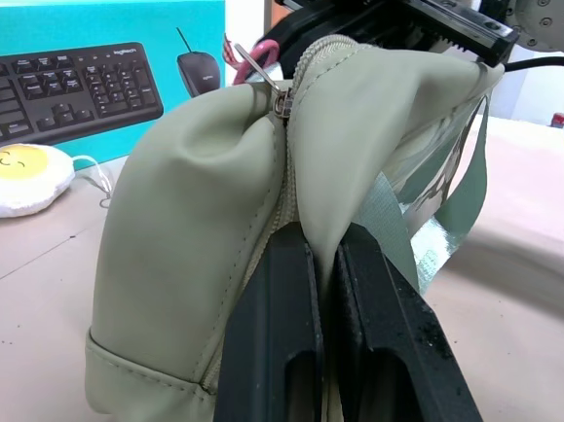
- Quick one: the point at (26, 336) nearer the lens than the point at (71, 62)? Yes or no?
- yes
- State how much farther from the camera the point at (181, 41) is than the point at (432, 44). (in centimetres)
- 26.3 cm
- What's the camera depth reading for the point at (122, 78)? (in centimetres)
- 40.2 cm
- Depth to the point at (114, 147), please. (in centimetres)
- 42.1 cm
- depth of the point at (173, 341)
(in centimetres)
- 10.3 cm
